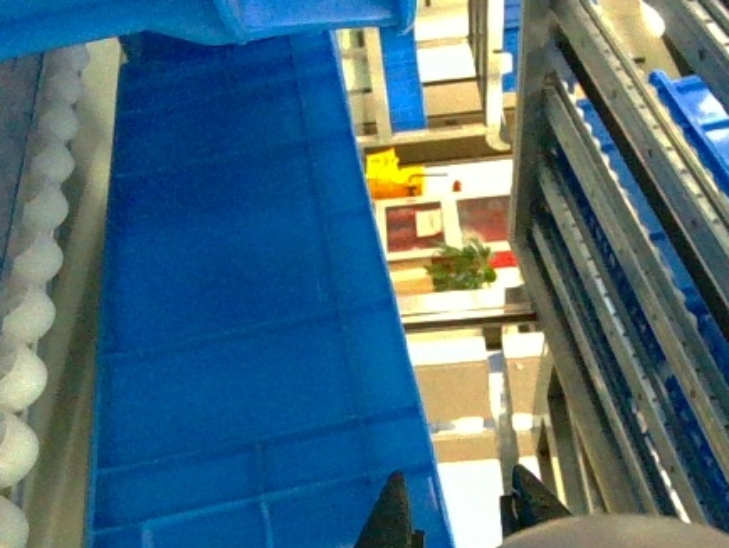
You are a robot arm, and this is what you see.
nearer to lens (the spot at (679, 234) / the spot at (24, 526)) ... The spot at (24, 526).
depth at the spot at (582, 210) ... 113 cm.
camera distance the spot at (241, 81) minus the spot at (261, 340) ... 15 cm.
the spot at (180, 100) camera range ... 50 cm.
the spot at (303, 392) range from camera ... 32 cm.
dist the spot at (303, 392) to the spot at (24, 526) ... 13 cm.
the spot at (582, 210) → the spot at (679, 234) length ... 33 cm.
direct distance the spot at (241, 81)–the spot at (261, 340) ... 23 cm.
